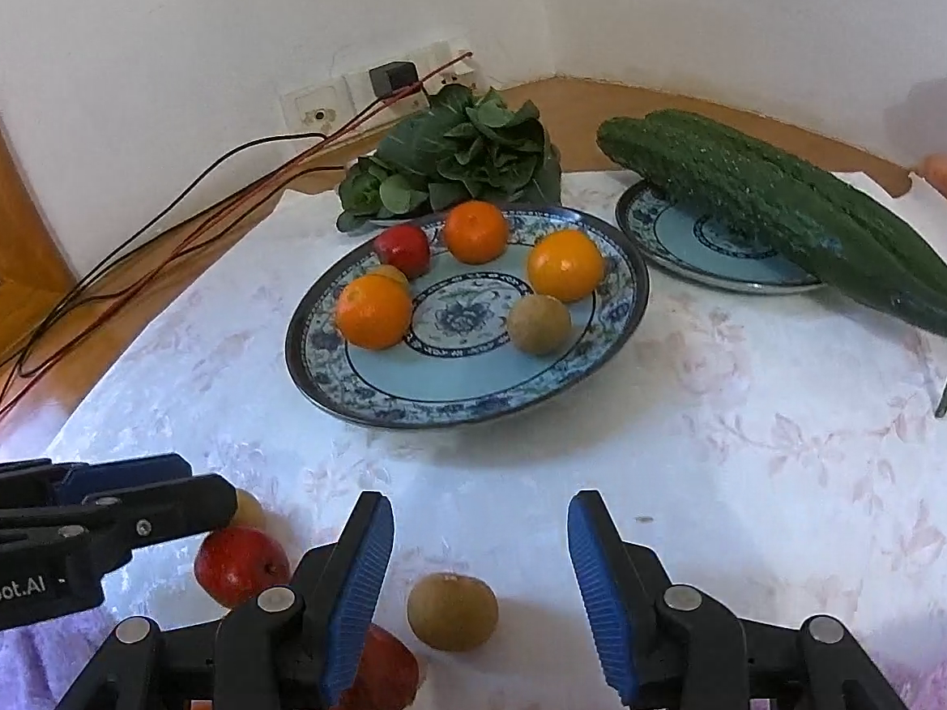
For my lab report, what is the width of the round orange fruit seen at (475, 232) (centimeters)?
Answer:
Looks like 4 cm.
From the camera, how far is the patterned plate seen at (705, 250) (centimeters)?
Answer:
Around 25 cm.
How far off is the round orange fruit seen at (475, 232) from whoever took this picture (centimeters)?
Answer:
I'd estimate 26 cm.
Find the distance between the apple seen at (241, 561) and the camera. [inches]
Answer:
Looks like 5 in.
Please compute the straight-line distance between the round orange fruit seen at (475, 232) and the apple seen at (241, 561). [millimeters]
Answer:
Straight line: 193 mm.
